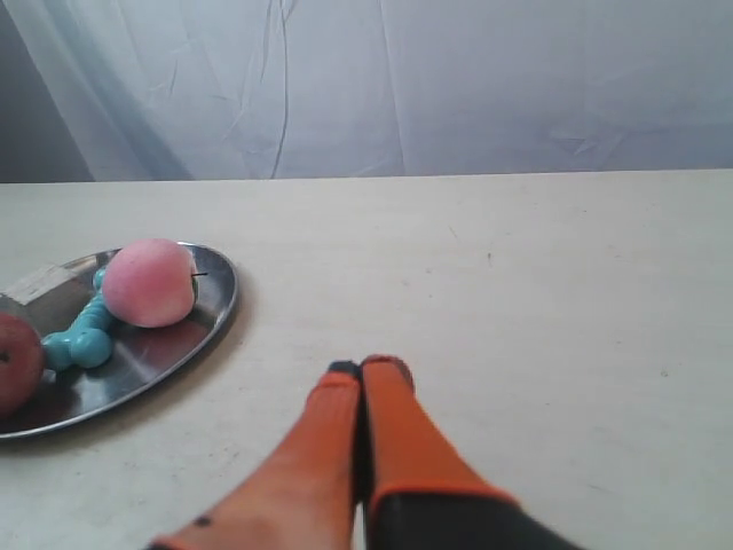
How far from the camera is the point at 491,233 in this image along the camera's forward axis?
554mm

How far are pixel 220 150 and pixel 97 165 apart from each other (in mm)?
281

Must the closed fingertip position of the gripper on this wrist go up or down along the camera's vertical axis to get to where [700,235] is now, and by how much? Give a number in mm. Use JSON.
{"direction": "up", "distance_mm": 47}

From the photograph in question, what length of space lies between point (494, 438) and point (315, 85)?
59.3 cm

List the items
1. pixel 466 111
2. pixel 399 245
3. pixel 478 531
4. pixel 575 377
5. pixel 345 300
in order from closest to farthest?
pixel 478 531, pixel 575 377, pixel 345 300, pixel 399 245, pixel 466 111

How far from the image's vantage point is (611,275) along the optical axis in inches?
18.37

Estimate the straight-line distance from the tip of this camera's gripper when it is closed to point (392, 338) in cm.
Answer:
32.3

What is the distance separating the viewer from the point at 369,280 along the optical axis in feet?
1.693

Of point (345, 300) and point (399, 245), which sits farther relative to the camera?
point (399, 245)

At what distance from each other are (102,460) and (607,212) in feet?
1.577

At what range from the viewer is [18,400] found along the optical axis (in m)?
0.418

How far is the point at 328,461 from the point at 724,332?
40.2 cm

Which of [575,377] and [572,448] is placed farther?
[575,377]

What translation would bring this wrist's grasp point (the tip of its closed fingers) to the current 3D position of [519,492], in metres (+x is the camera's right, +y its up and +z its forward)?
(0.086, -0.100, 0.193)

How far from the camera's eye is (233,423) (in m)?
0.390

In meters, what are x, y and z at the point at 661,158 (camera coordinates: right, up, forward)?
(0.365, 0.115, 0.701)

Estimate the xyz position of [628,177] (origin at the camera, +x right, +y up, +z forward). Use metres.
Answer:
(0.283, 0.081, 0.611)

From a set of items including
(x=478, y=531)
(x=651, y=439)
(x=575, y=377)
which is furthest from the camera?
(x=575, y=377)

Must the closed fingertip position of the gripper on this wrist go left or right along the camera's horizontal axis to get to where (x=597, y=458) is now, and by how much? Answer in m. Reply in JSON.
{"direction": "right", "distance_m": 0.132}

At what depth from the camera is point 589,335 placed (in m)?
0.410

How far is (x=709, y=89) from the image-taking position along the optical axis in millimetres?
643

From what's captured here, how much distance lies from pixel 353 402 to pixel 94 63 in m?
0.986

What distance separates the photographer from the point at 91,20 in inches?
34.37

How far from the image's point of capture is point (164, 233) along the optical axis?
2.201 ft

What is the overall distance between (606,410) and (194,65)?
2.452 feet

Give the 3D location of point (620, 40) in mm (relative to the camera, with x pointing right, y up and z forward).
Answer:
(289, 240, 646)
